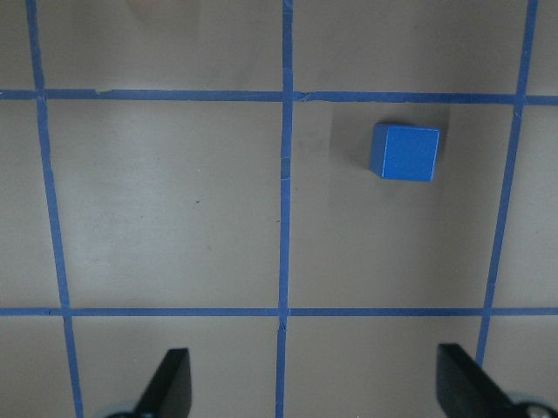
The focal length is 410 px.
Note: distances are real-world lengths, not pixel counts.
Question: Kindly provide the distance between the spot at pixel (119, 406) and the spot at pixel (35, 131).
Answer: Roughly 334 mm.

Question: If I drew a straight line from the spot at pixel (40, 193) to the spot at pixel (131, 129), how long would it be?
Answer: Roughly 121 mm.

Question: Tell me how far into the scene the spot at pixel (131, 129) sits, measured from the camera.
Answer: Roughly 413 mm.

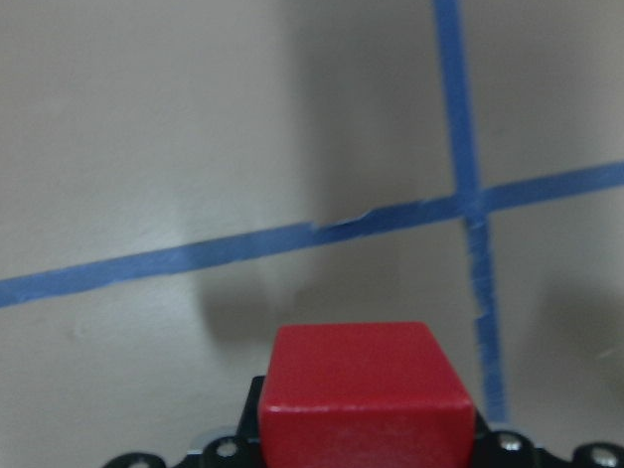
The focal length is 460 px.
Question: Kindly provide the distance between the spot at pixel (63, 350) and the spot at pixel (441, 430).
Answer: Roughly 148 mm.

Question: If I drew a straight line from the spot at pixel (137, 158) to the spot at pixel (14, 318), how long would it be?
Answer: Roughly 78 mm.

Question: Tell me how far into the scene the spot at pixel (54, 204) sits, measured from the camera.
Answer: Roughly 175 mm.

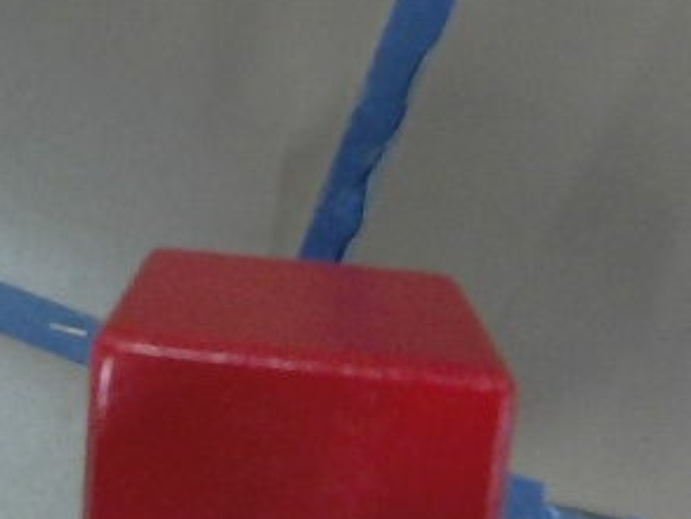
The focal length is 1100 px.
Question: Kindly provide the distance between the spot at pixel (343, 357) and the spot at pixel (442, 168).
Answer: Roughly 83 mm.

Question: If I drew a straight line from the spot at pixel (621, 180) to the spot at pixel (512, 274), how long would it be?
Answer: Roughly 25 mm.

Question: Tell me how far into the scene the spot at pixel (161, 447) sits, measured from the camera.
Answer: Roughly 127 mm.

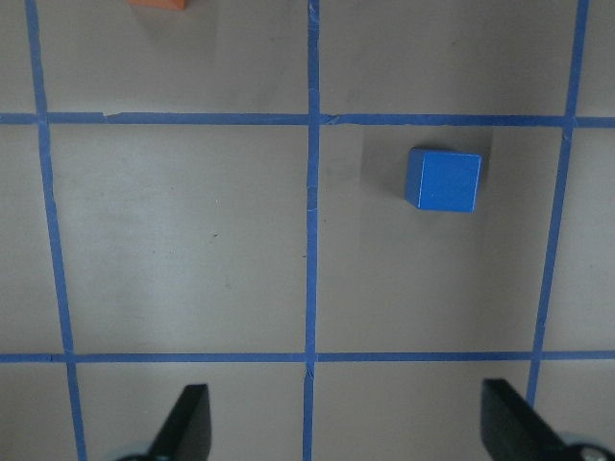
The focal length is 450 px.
Question: Kindly provide the distance between the spot at pixel (146, 200) and the spot at pixel (568, 407).
Answer: Roughly 495 mm.

Question: If I drew a straight line from the spot at pixel (13, 21) to the spot at pixel (588, 29), how long would it be?
Answer: Roughly 508 mm.

Question: Tell me how far into the scene the spot at pixel (275, 144) sits, measured from the camera.
Answer: Roughly 415 mm.

